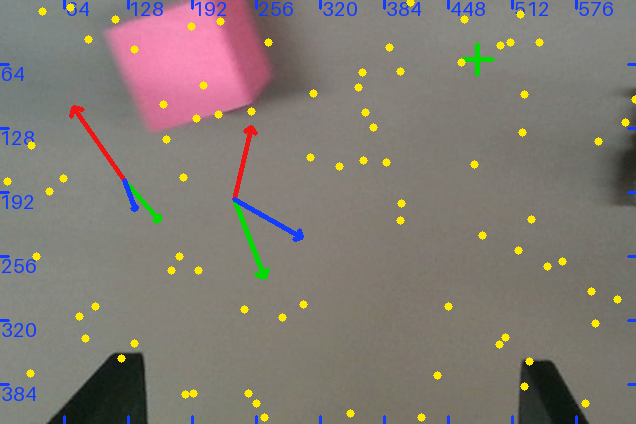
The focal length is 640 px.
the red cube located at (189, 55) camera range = 33 centimetres.
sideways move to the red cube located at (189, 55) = 8 centimetres left.
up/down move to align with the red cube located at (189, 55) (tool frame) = 10 centimetres up.
